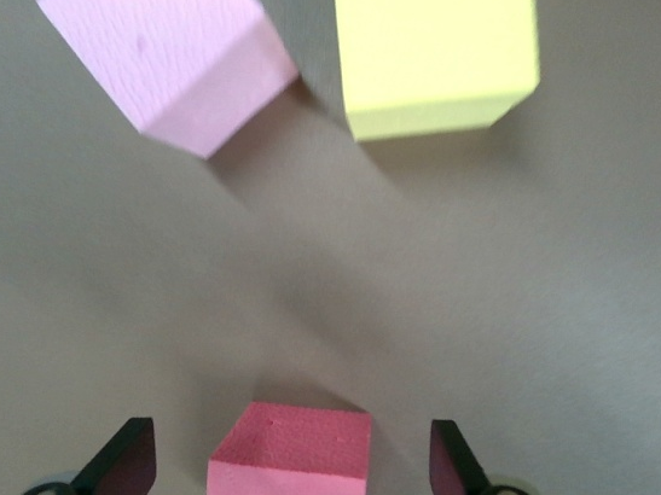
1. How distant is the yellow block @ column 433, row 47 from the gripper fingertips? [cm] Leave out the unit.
14.0
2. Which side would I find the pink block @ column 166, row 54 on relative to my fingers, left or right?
left
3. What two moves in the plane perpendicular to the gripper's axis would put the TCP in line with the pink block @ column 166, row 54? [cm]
left: 4.2, up: 13.5
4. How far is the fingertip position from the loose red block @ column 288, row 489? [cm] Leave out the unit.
1.9
